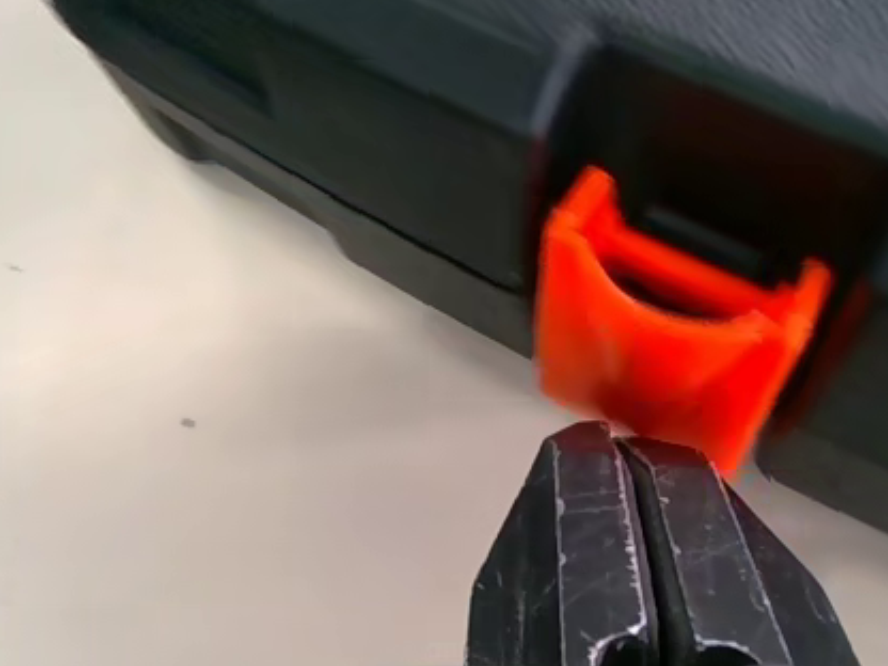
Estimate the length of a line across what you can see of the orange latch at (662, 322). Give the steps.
Physical size ≈ 2.9 cm
Endpoints: (538, 270), (790, 376)
Size in pixels = √((790 − 538)² + (376 − 270)²) = 273 px
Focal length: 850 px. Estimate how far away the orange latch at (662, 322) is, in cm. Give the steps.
Depth = focal length × physical size / size in pixels = 850 × 2.9 / 273 = 9.0 cm
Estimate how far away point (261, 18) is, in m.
0.099
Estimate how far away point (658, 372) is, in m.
0.091
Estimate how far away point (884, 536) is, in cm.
12.4
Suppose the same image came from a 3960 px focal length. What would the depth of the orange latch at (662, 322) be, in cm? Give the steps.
Depth = focal length × physical size / size in pixels = 3960 × 2.9 / 273 = 42.1 cm
